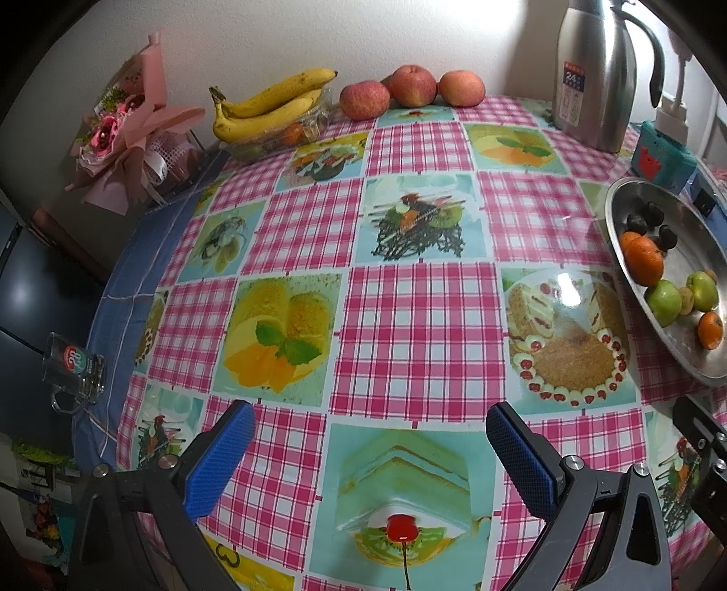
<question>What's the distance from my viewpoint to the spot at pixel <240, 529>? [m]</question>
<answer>0.156 m</answer>
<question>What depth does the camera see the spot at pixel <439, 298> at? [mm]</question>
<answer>209 mm</answer>
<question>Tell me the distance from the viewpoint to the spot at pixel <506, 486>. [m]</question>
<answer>0.140 m</answer>
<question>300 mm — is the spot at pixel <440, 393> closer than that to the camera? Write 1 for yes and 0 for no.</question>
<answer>1</answer>
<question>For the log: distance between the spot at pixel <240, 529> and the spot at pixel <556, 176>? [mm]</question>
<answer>458 mm</answer>
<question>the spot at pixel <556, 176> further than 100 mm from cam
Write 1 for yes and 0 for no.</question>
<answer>1</answer>
